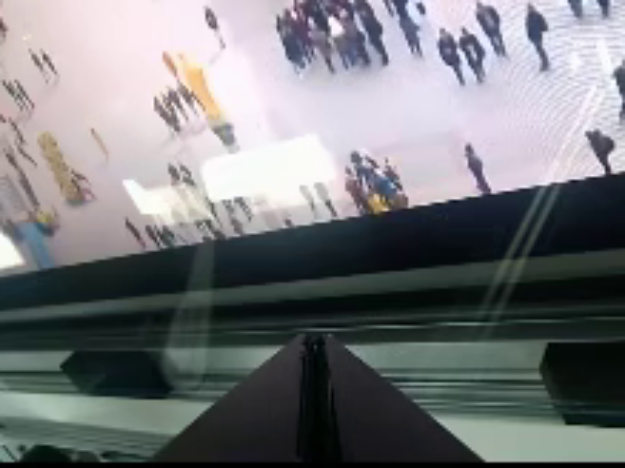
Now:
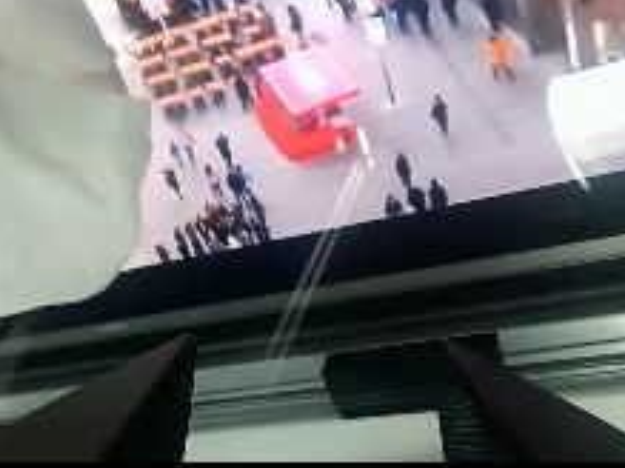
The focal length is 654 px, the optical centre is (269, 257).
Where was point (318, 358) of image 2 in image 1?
[532, 349]
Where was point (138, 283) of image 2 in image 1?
[309, 245]
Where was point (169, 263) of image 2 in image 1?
[344, 223]
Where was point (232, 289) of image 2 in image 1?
[421, 258]
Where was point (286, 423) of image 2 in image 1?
[487, 420]
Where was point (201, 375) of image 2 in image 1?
[383, 353]
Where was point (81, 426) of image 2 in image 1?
on the gripper
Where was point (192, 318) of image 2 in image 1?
[372, 288]
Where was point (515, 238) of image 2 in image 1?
out of view
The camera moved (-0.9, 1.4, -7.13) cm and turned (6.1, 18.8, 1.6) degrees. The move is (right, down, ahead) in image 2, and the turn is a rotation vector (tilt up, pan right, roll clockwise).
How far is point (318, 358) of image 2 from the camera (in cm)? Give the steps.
Same point in image 1: (532, 349)
Lens distortion: small
Corrected for the turn = (532, 349) rotated by (-6.1, -18.8, -1.6) degrees = (310, 408)
Parallax in y = 408 − 358 = 50 px
Pixels from centre = 408 − 257 = 151 px
Depth = (focal length × move down − pixels from centre × move ahead) / parallax = (654 × 1.4 − 151 × (-7.13)) / 50 = (915.6 − (-1076.63)) / 50 = 1992.23 / 50 = 39.8 cm
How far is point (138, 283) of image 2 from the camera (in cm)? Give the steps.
Same point in image 1: (309, 245)
Lens distortion: small
Corrected for the turn = (309, 245) rotated by (-6.1, -18.8, -1.6) degrees = (90, 318)
Parallax in x = 90 − 138 = -48 px
Pixels from centre = 90 − 269 = -179 px
Depth = (focal length × move right − pixels from centre × move ahead) / parallax = (654 × (-0.9) − (-179) × (-7.13)) / (-48) = (-588.6 − 1276.27) / (-48) = -1864.87 / (-48) = 38.9 cm
